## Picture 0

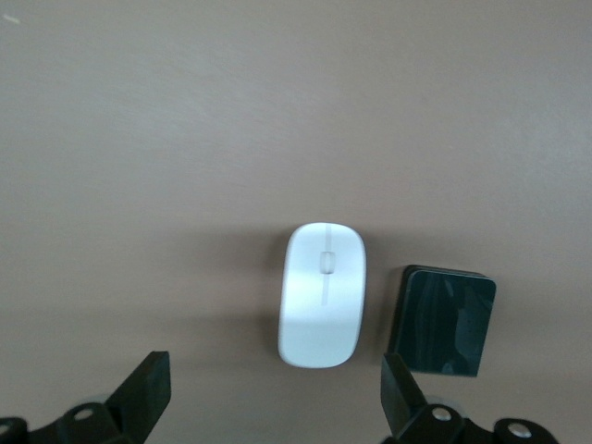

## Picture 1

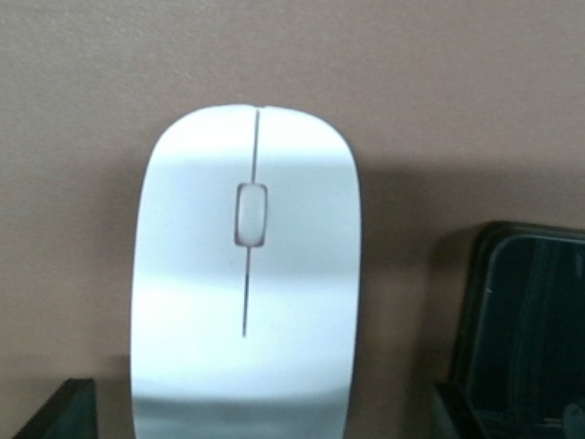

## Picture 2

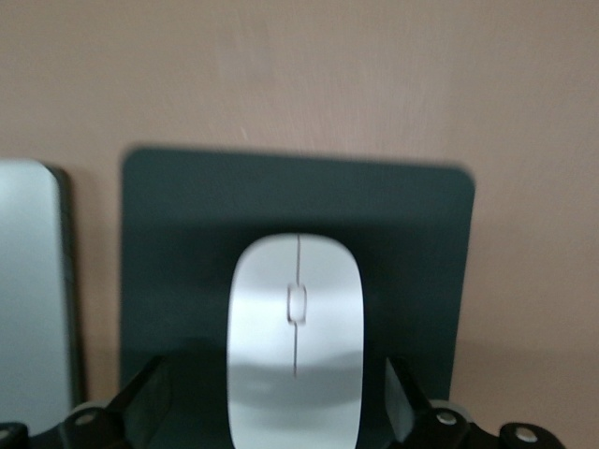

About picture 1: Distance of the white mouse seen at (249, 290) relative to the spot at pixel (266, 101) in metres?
0.051 m
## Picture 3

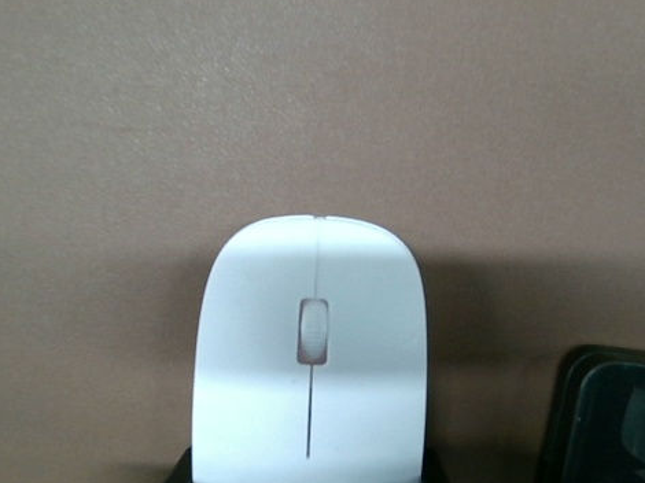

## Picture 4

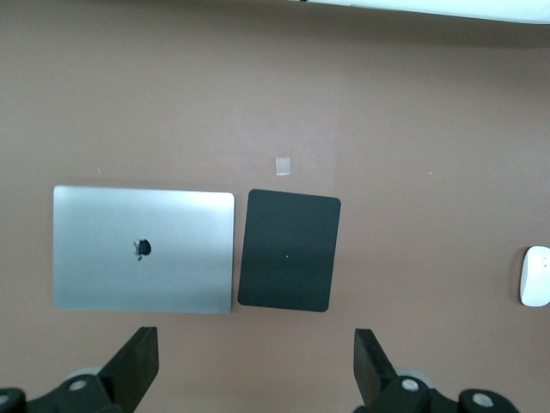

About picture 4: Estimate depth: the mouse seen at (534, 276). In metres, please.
0.597 m
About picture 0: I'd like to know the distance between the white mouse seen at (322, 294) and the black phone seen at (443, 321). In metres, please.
0.101 m
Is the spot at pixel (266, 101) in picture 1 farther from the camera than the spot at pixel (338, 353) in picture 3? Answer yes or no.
Yes
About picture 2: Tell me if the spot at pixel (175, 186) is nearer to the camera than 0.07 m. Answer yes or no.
No
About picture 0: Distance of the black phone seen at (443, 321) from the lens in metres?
0.280 m
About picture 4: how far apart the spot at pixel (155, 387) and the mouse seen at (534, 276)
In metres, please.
0.713 m
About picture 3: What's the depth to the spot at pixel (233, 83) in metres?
0.141 m
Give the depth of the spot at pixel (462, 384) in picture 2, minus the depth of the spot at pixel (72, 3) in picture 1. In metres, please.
0.027 m
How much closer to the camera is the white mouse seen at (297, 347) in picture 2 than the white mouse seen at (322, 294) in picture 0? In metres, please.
0.111 m
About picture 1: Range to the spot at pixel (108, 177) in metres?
0.157 m
